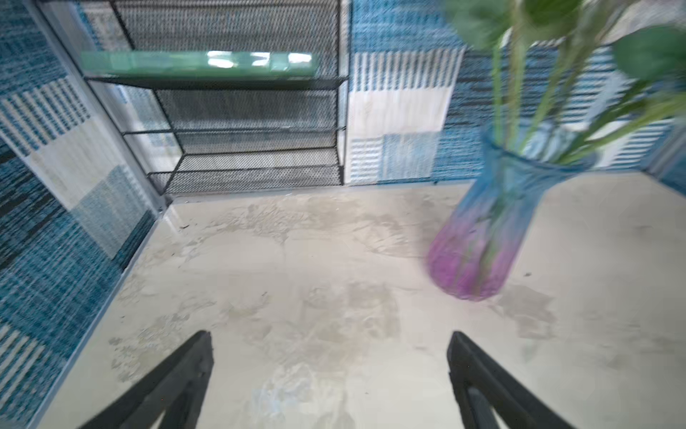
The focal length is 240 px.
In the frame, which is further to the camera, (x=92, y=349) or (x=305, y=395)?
(x=92, y=349)

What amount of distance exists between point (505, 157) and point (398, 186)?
34.6 centimetres

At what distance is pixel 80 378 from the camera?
0.958ft

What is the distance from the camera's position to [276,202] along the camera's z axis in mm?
524

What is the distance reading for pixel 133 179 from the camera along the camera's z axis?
1.469 feet

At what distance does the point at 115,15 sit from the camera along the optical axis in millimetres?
338

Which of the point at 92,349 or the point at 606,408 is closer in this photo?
the point at 606,408

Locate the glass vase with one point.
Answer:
(494, 222)

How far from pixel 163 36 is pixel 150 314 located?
1.268 ft

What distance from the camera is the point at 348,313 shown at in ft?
1.132

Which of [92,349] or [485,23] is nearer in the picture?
[485,23]

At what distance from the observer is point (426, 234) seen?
45.2cm

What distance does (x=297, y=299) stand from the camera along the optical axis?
0.361 metres

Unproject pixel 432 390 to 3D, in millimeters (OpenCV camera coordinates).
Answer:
(117, 199, 278)

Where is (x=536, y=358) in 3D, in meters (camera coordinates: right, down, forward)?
(0.258, 0.177, 0.301)

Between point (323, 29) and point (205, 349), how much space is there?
0.421m

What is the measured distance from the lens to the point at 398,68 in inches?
17.07

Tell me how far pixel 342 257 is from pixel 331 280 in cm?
4.8
